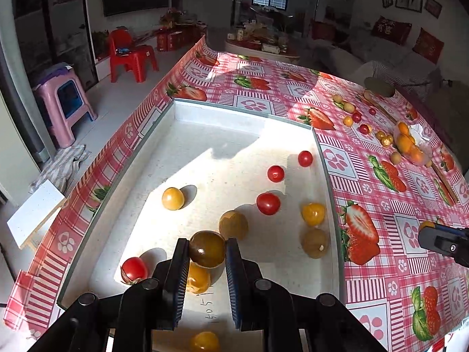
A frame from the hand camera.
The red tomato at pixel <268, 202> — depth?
19.2 centimetres
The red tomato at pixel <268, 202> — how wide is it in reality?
2.4 centimetres
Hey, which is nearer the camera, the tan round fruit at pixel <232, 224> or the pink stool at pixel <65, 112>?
The tan round fruit
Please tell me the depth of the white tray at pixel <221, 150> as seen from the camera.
26.2 centimetres
